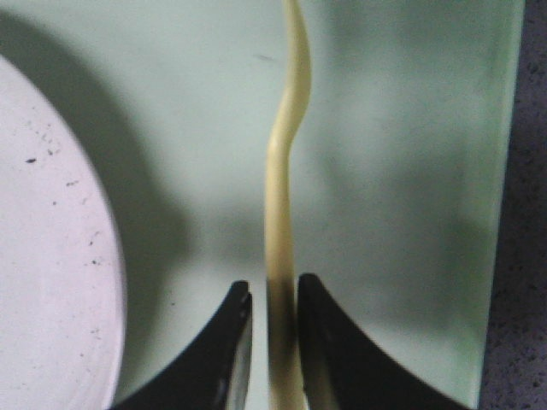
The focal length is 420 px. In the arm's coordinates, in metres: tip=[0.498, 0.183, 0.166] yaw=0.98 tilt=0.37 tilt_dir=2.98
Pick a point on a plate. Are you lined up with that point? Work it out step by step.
Plate: pixel (61, 272)
Where the gripper would land: (281, 310)
Offset right in the picture ≈ -0.087 m
Offset up in the picture ≈ 0.004 m
Picture right, in the arm's axes = (cos(yaw), sin(yaw)) = (cos(0.98), sin(0.98)) = (0.557, 0.830)
Picture up, in the arm's axes = (-sin(yaw), cos(yaw)) = (-0.830, 0.557)
Move = offset right × picture right + offset up × picture up = -0.087 × (0.557, 0.830) + 0.004 × (-0.830, 0.557) = (-0.052, -0.070) m
New position = tip + move = (0.498, 0.183) + (-0.052, -0.070) = (0.446, 0.113) m
Distance to move = √((-0.052)² + (-0.070)²) = 0.087 m
Lined up (within 0.02 m)? 0.087 ≥ 0.02, so no
